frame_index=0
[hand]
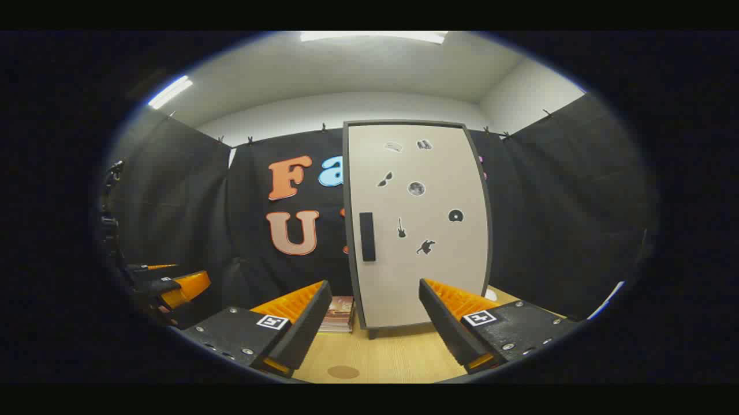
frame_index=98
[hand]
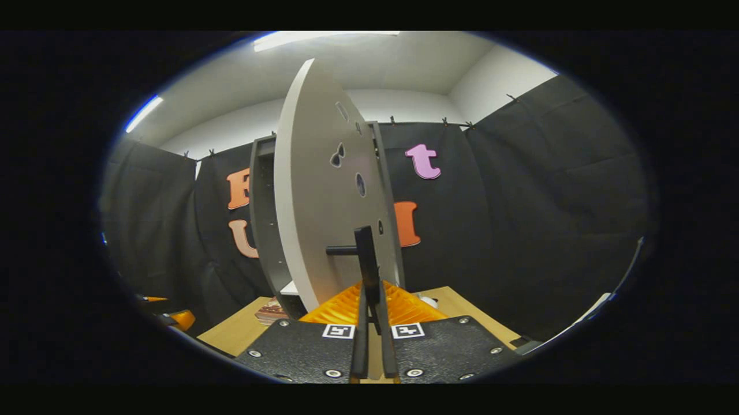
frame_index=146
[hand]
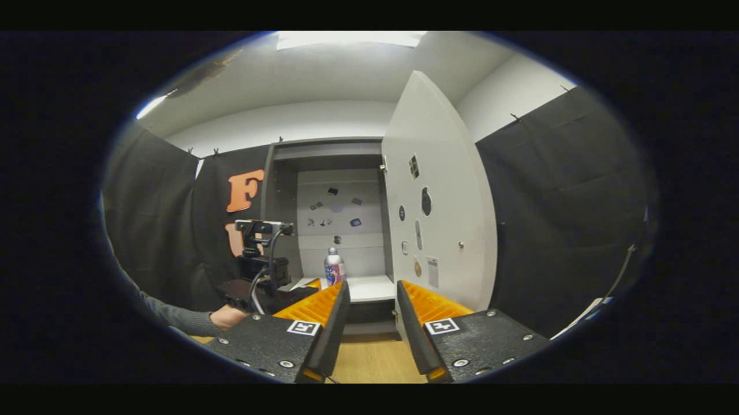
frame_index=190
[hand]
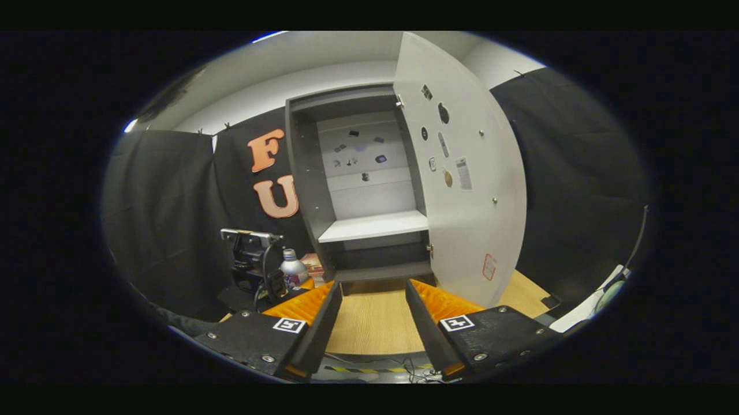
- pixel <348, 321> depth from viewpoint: 0.508 meters.
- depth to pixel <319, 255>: 0.586 meters.
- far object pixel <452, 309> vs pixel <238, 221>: Pixel <238, 221>.
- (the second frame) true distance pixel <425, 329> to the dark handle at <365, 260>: 0.078 meters.
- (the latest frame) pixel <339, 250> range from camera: 0.839 meters.
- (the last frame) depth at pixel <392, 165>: 0.804 meters.
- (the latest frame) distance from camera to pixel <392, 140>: 0.768 meters.
